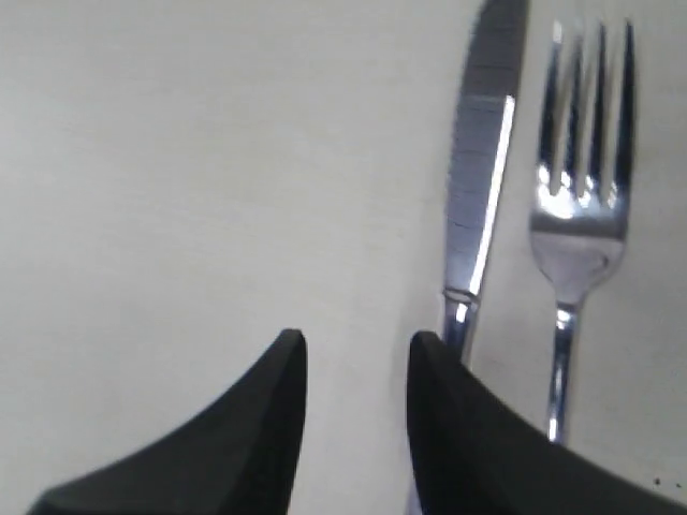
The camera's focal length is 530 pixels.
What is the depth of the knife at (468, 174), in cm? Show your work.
Real size ≈ 1.7 cm
Endpoints: (448, 171), (502, 180)
Apparent size = √((502 - 448)² + (180 - 171)²) = 55 px
Distance from the camera = focal length · real size / apparent size = 530 · 1.7 / 55 = 16.4 cm
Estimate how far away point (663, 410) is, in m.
0.144
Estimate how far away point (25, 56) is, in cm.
27.7
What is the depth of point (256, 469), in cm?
6.4
